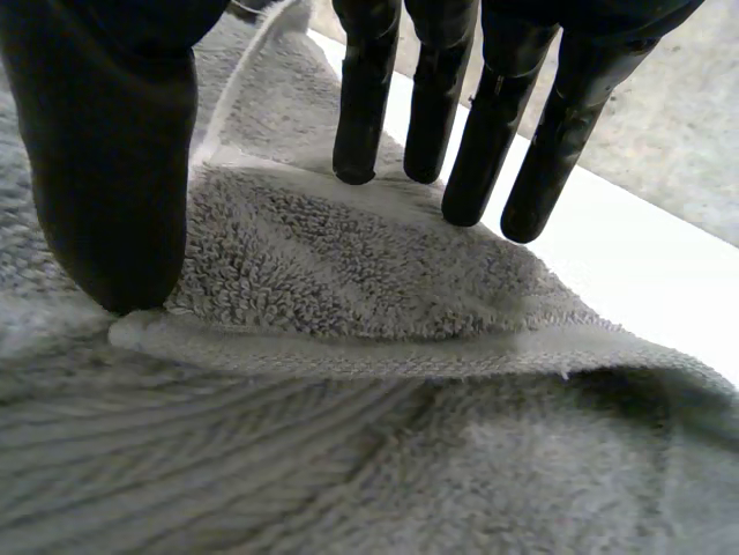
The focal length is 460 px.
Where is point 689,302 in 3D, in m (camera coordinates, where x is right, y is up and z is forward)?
(0.255, -0.022, 0.353)

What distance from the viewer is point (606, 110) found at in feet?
1.634

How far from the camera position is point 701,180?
480 millimetres

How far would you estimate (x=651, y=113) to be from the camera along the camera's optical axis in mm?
481

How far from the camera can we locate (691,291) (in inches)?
14.40

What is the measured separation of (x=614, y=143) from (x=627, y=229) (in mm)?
138

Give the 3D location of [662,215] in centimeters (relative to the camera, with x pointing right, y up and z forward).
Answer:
(31.4, 6.1, 47.8)

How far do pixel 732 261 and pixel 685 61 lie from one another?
205 millimetres

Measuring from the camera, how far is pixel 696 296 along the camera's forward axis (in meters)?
0.362

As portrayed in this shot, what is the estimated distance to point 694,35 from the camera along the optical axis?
444 millimetres

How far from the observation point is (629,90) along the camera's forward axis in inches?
18.97

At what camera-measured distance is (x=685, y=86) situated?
460 mm

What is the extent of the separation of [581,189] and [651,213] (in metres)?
0.085

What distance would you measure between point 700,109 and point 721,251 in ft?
0.481

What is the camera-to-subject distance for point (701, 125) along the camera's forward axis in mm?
464

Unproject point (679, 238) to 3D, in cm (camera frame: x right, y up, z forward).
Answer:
(31.0, 3.4, 44.5)

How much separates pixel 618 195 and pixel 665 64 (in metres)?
0.138
